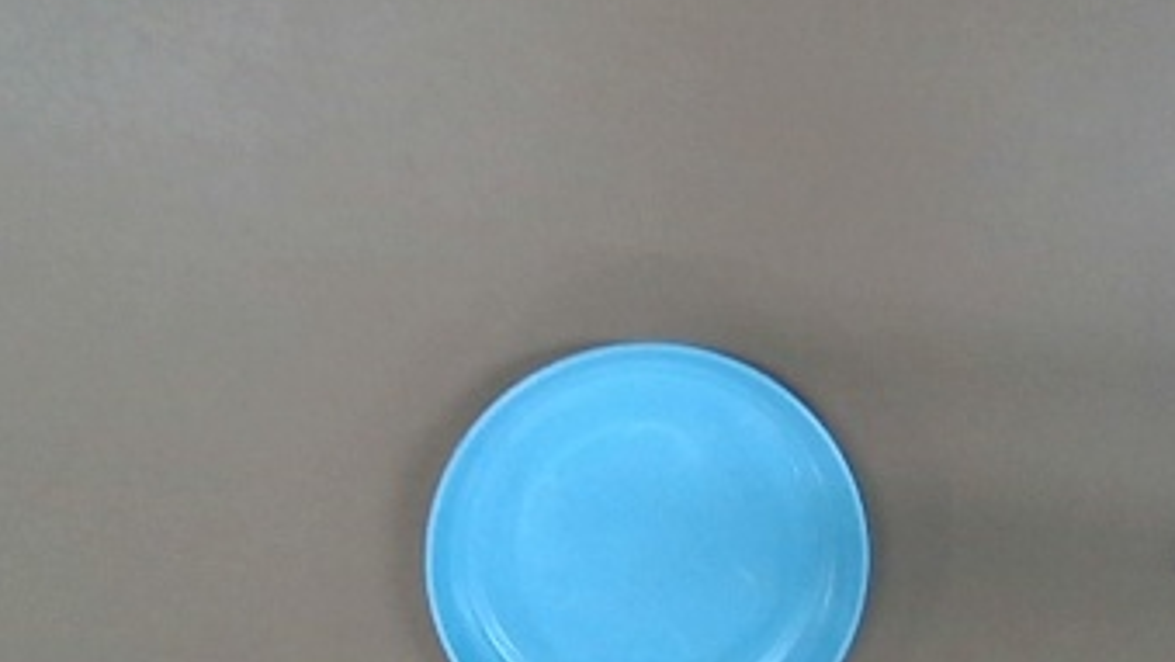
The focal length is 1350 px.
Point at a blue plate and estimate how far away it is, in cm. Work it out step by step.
Position in the image: (649, 528)
Edge pixels: (428, 559), (868, 559)
Size in the image = 868 - 428 = 440 px
Physical size: about 19.9 cm
Depth = focal length * physical size / size in the image = 1350 * 19.9 / 440 = 61.1 cm
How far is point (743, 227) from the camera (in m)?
0.620
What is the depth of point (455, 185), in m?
0.615
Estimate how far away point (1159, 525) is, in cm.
63.6
